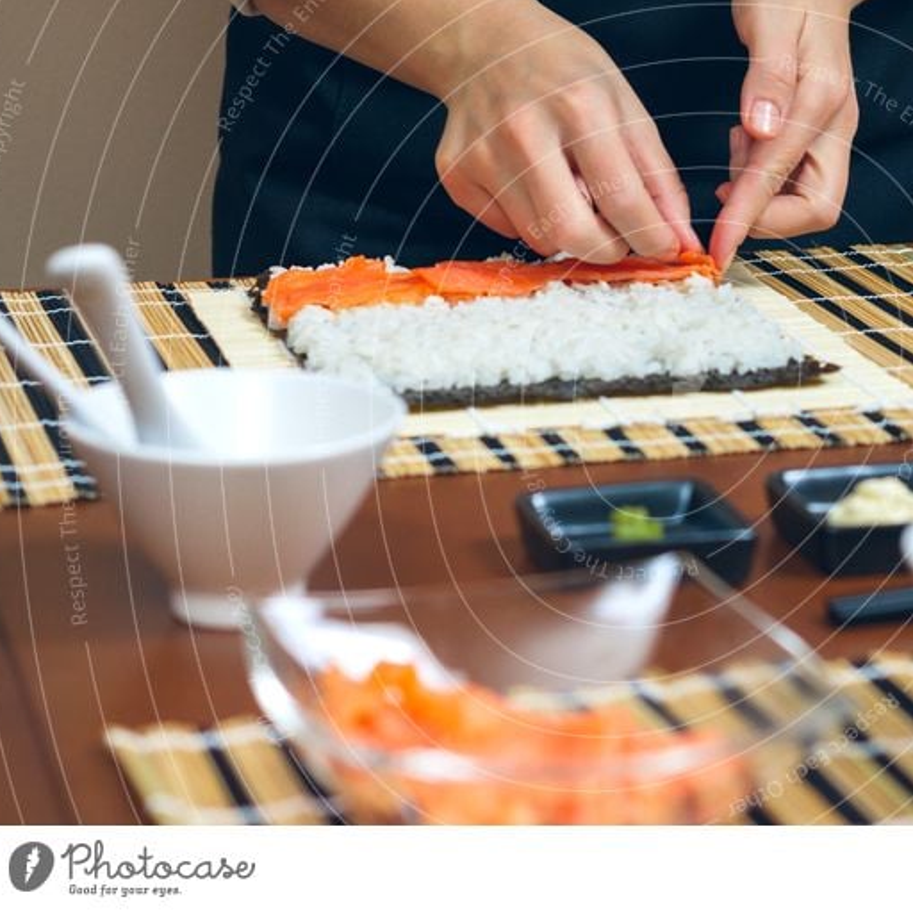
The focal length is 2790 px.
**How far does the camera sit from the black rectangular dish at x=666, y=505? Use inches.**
Close to 33.4 inches.

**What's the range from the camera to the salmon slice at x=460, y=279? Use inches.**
The salmon slice at x=460, y=279 sits about 43.4 inches away.

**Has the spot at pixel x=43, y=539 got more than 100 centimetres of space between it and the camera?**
Nope

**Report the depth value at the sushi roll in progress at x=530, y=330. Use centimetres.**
Close to 101.6 centimetres.

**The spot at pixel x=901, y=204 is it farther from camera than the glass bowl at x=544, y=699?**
Yep

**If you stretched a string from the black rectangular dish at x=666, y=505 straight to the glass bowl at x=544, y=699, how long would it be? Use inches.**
Roughly 5.8 inches.

